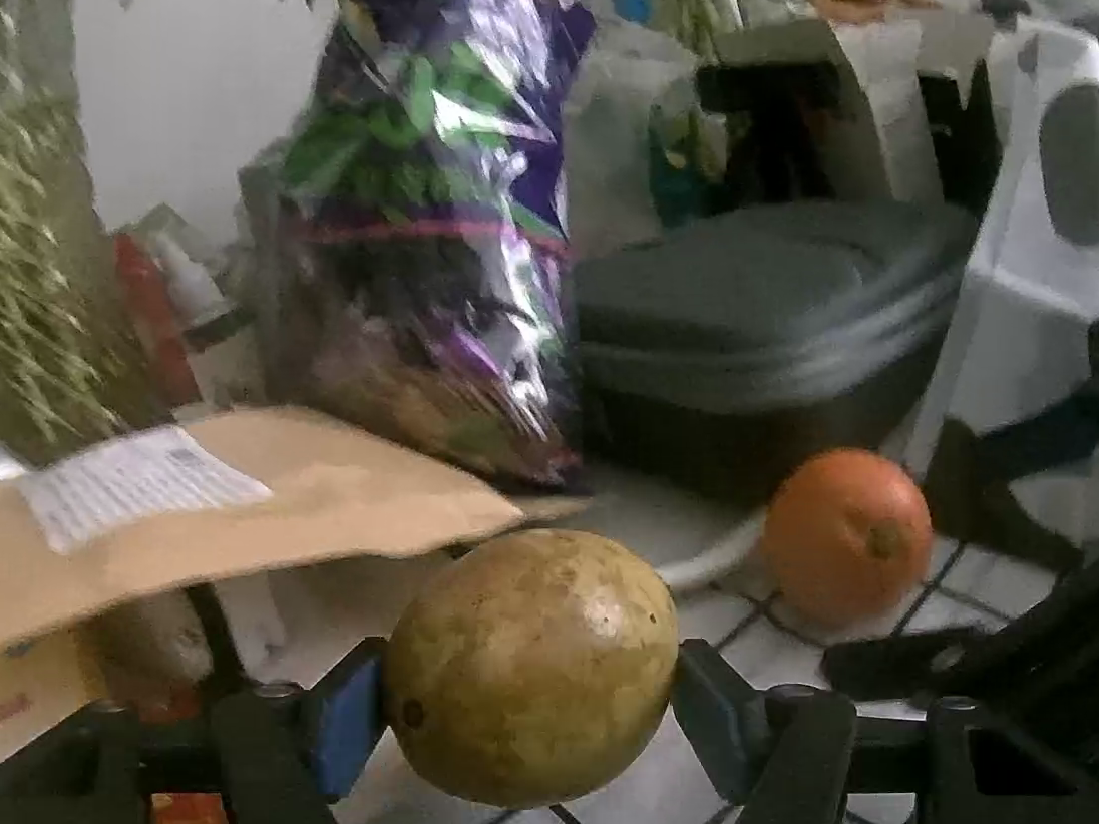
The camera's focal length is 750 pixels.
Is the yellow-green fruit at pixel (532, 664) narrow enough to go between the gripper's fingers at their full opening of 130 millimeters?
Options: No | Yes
Yes
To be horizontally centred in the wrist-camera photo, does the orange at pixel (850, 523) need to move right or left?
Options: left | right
left
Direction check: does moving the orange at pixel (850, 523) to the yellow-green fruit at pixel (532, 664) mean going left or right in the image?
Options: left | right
left
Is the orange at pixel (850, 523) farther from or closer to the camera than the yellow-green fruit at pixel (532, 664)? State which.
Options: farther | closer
farther
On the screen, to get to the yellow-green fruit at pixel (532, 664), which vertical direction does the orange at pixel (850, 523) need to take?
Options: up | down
down
